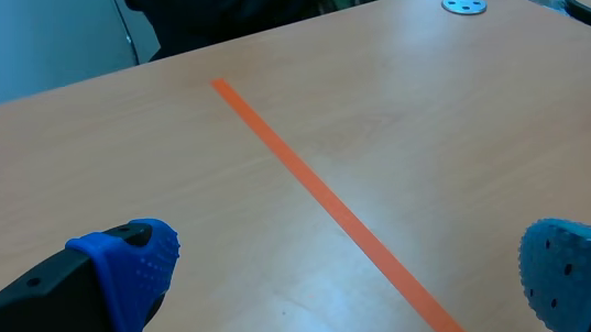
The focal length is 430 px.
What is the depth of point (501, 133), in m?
0.48
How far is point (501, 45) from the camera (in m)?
0.60
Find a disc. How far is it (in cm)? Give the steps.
Location: (463, 4)
Edge pixels: (441, 4), (485, 4)
Size in the image = 485 - 441 = 44 px
True size: about 7.1 cm
Depth = focal length * true size / size in the image = 430 * 7.1 / 44 = 69.4 cm
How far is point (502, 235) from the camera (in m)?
0.39
